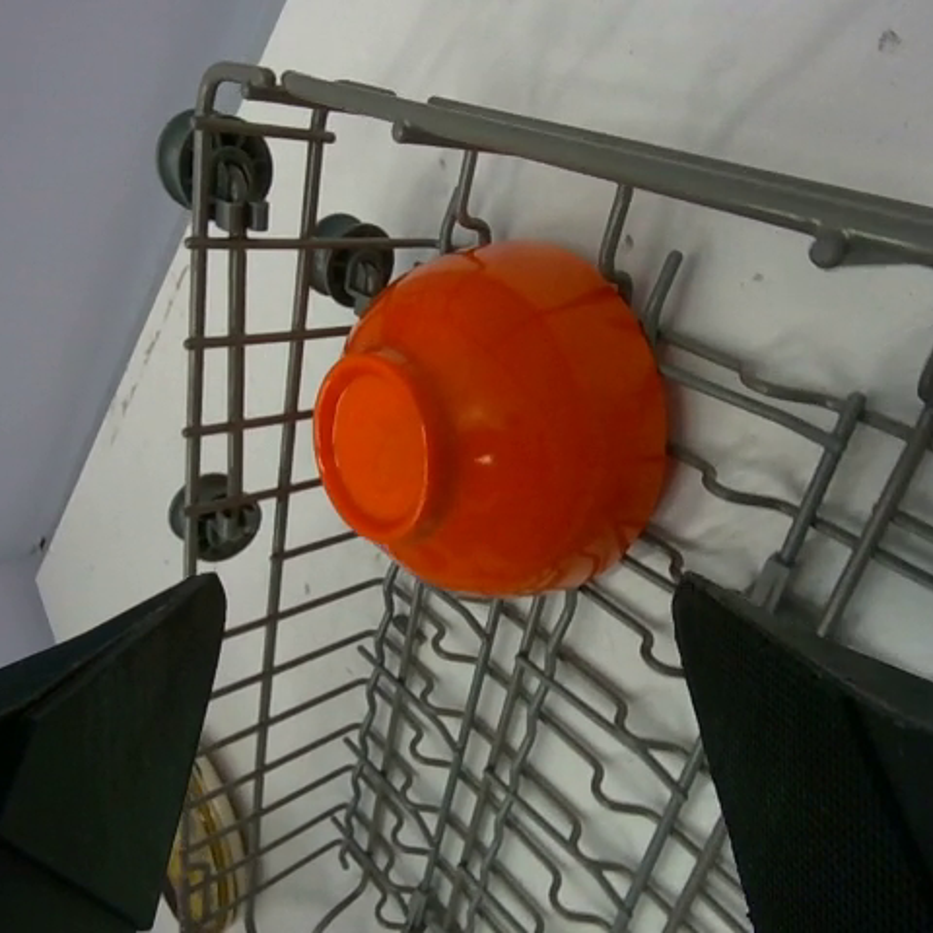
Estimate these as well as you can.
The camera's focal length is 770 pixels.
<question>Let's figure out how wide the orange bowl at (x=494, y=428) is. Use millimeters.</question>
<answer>98 mm</answer>
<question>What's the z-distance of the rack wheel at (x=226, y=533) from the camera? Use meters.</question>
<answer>0.263 m</answer>
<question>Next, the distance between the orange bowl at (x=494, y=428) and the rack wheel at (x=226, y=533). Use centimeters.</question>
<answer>12.2 cm</answer>
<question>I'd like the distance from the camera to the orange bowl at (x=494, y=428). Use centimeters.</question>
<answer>18.5 cm</answer>
